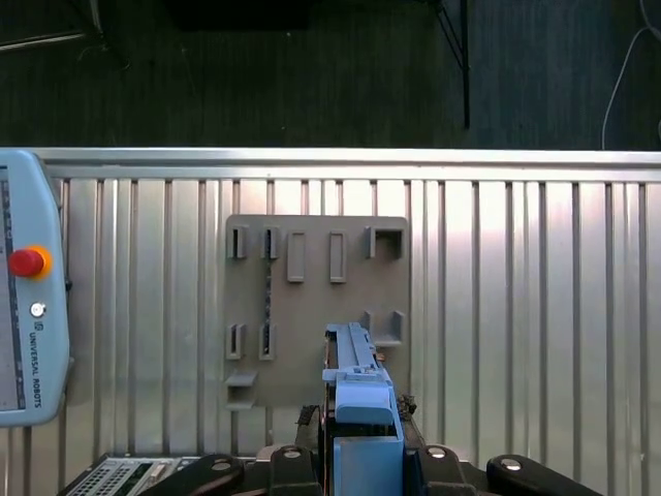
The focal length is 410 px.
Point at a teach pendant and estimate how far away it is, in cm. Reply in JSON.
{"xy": [26, 300], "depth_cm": 42.6}
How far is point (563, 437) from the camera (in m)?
0.471
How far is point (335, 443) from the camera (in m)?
0.122
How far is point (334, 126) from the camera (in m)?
1.295
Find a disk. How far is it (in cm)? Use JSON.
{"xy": [356, 393], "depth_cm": 13.0}
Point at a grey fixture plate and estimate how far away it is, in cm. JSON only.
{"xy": [311, 300], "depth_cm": 46.1}
